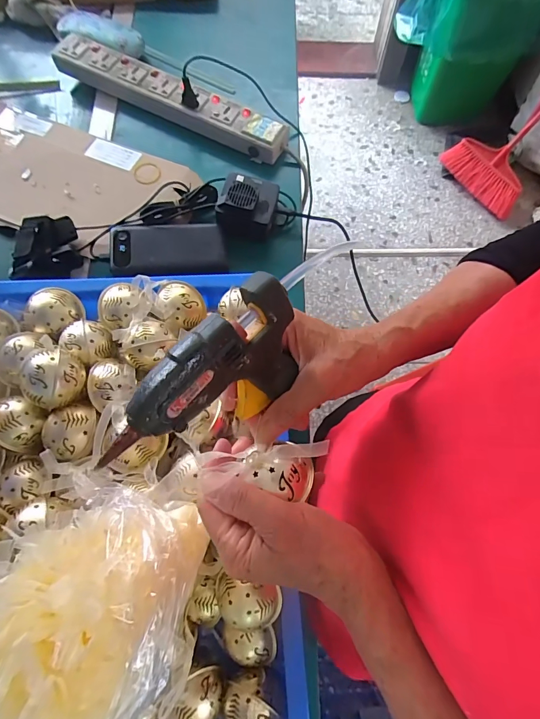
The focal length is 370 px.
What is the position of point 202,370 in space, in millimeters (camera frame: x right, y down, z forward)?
(-35, 6, 195)

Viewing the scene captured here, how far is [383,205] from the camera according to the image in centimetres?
147.8

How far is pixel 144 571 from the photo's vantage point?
25.0cm

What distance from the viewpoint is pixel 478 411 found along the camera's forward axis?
19.6 cm

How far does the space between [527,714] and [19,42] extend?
1.047 m

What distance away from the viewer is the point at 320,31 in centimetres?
180.2

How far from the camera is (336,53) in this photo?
5.638 ft

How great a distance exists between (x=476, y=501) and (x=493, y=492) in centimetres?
1.1

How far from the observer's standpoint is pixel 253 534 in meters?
0.220

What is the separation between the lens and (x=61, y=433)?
34.4 centimetres

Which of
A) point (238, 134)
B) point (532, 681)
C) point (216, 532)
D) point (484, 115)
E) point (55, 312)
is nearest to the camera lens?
point (532, 681)

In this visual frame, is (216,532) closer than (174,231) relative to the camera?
Yes

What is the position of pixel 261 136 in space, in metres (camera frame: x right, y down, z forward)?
(-0.011, -0.334, 0.561)

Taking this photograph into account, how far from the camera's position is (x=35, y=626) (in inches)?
8.61

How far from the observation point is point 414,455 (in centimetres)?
23.1

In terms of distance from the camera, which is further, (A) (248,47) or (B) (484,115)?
(B) (484,115)

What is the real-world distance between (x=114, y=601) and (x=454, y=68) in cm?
179.8

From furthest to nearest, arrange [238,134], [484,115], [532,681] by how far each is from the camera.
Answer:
[484,115]
[238,134]
[532,681]

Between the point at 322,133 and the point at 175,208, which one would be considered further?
the point at 322,133

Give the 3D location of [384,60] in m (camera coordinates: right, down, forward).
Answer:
(0.460, -1.199, 1.491)

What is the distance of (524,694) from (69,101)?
89.5cm

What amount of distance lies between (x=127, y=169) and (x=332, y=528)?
1.917 ft

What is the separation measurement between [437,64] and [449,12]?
0.574 ft
